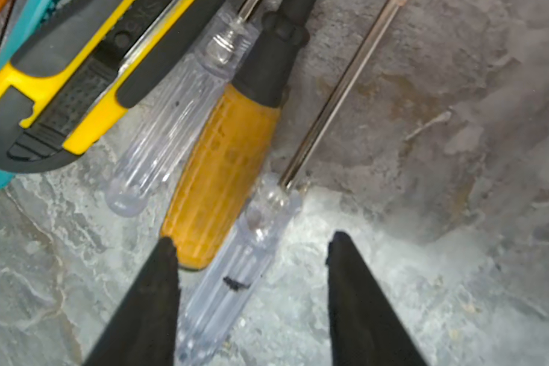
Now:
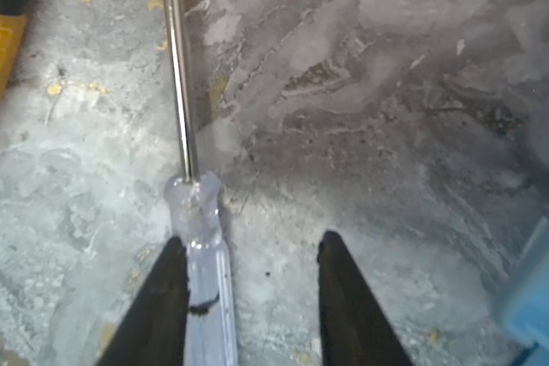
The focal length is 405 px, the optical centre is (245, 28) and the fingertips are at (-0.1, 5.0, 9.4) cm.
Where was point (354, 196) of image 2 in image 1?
out of view
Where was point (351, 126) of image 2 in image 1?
out of view
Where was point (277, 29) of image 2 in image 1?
[524, 140]
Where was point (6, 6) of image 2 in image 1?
[267, 98]
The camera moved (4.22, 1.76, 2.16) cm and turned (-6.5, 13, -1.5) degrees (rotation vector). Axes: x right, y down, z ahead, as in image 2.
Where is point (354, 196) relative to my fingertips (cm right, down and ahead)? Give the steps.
Match in image 1: out of view, so can't triangulate
Depth: about 11.9 cm
Right of the camera: about 3.2 cm
Down from the camera: about 4.7 cm
From the fingertips = (right, down, depth) - fingertips = (3.2, 4.7, 11.9) - (-0.1, 5.0, 9.4) = (3.3, -0.3, 2.5) cm
Would closing now pinch that exact spot? no
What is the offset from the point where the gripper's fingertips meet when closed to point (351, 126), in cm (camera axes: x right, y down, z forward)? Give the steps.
Match in image 1: out of view, so can't triangulate
Depth: about 11.6 cm
Right of the camera = (x - centre x) * depth / focal length = (351 - 245) * 11.6 / 405 = 3.0 cm
Down from the camera = (y - centre y) * depth / focal length = (126 - 28) * 11.6 / 405 = 2.8 cm
From the fingertips = (right, down, depth) - fingertips = (3.0, 2.8, 11.6) - (-0.1, 5.0, 9.4) = (3.1, -2.2, 2.2) cm
Would closing now pinch that exact spot? no
